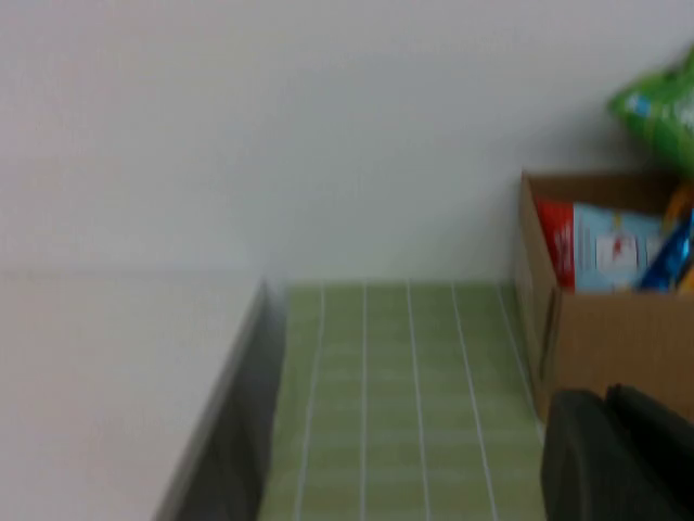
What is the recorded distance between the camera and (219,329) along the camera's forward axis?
0.678 metres

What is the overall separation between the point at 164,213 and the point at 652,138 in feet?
1.596

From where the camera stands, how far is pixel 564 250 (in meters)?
0.549

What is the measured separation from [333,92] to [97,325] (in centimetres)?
34.7

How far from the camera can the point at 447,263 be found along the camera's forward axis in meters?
0.723

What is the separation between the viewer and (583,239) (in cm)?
54.7

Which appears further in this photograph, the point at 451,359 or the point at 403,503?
the point at 451,359

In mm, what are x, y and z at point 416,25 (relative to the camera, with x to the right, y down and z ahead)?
(65, -216, 582)

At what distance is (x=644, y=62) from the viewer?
577 millimetres

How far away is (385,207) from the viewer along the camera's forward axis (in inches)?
27.12

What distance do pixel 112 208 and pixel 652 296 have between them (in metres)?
0.548

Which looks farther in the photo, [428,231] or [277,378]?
[277,378]

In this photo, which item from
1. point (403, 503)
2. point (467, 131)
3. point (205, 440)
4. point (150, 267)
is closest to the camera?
point (403, 503)

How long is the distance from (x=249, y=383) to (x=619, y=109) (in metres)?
0.532

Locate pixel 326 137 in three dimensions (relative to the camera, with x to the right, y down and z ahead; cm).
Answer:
(-1.6, -13.2, 65.1)

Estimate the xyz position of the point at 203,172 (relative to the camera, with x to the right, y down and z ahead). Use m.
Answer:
(-0.147, -0.102, 0.689)

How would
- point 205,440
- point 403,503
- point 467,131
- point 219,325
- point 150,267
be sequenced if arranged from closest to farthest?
point 403,503
point 205,440
point 467,131
point 219,325
point 150,267

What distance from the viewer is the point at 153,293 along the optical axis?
2.436 feet

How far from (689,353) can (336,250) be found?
36.6cm

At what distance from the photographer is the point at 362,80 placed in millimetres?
615

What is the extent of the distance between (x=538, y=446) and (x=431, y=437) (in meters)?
0.086

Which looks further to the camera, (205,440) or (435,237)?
(435,237)

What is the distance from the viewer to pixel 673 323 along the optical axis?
468mm
